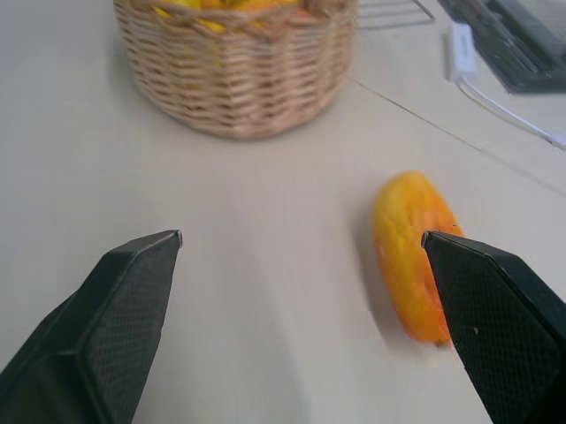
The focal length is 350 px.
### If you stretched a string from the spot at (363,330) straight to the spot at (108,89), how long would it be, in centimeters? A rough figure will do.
Roughly 31 centimeters in a straight line.

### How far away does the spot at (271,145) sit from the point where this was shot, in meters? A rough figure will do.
Looks like 0.30 meters.

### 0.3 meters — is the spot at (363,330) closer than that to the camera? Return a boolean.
True

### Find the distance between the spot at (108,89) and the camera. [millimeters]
328 millimeters or so.

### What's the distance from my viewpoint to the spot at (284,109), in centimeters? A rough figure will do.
Close to 27 centimeters.

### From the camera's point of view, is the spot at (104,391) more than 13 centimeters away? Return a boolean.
False

